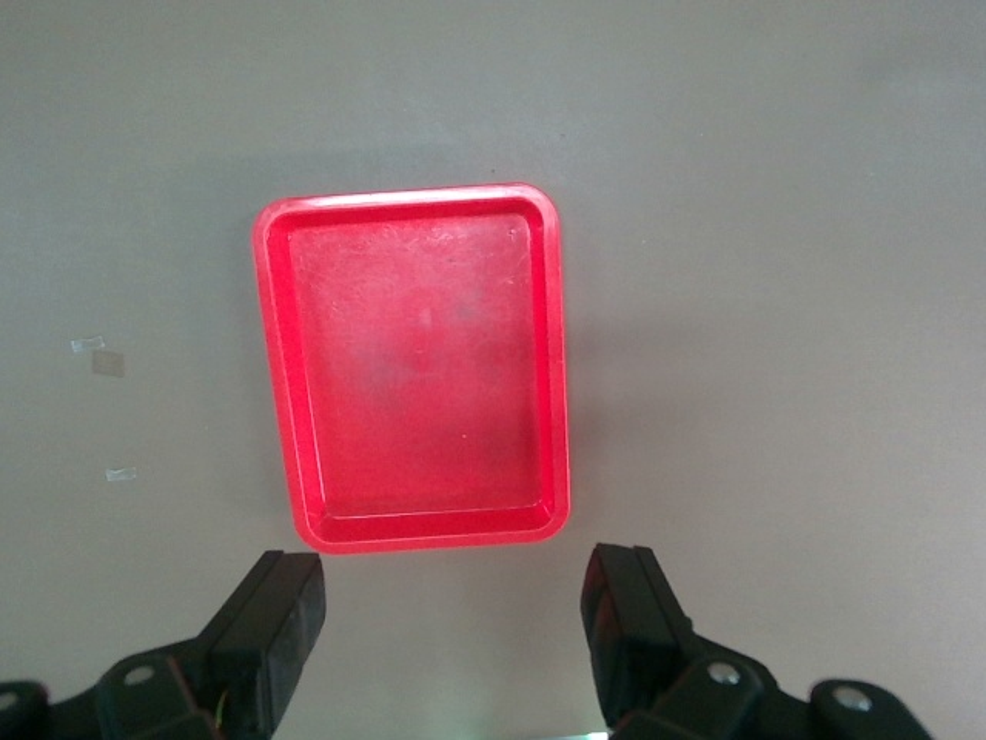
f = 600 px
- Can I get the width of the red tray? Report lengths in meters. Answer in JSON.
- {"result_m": 0.263}
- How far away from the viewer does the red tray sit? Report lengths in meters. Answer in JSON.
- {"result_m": 0.550}
